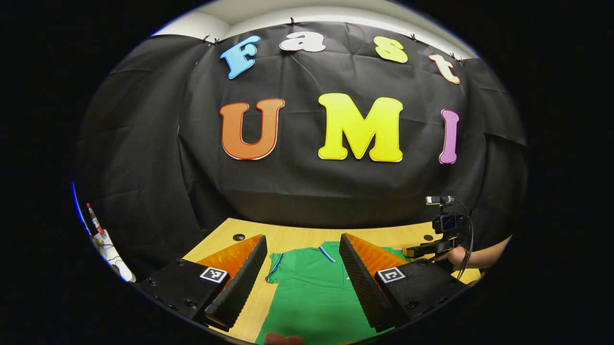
Depth of the spot at (344,151) from the viewer, in millimetres? A rough figure will do. Leave out the unit. -> 543
If you stretched a string from the spot at (333,284) straight to the spot at (344,151), how long would it be, in millimetres? A rough figure will do. Leave out the unit. -> 498
Length of the straight line joining the spot at (405,97) and the spot at (257,130), in millimetres? A rough figure will do. Leave out the unit. -> 639
Could you check if the spot at (333,284) is closer to the camera than 200 mm? -> no
Depth reading at the spot at (257,130), in millimetres? A rough figure will do. Leave out the unit. -> 563
Compute the depth of the spot at (191,167) in camera coordinates. (in millimetres) A rough figure will do. Leave out the unit. -> 583
Of the spot at (197,178) and the spot at (405,97), which has the smaller depth? -> spot at (405,97)
